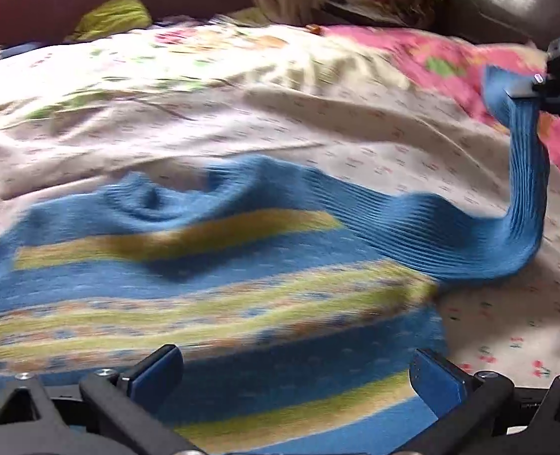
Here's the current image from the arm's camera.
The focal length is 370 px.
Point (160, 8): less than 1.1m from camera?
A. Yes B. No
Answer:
B
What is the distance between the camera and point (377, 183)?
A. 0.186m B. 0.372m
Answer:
B
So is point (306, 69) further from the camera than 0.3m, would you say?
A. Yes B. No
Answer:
A
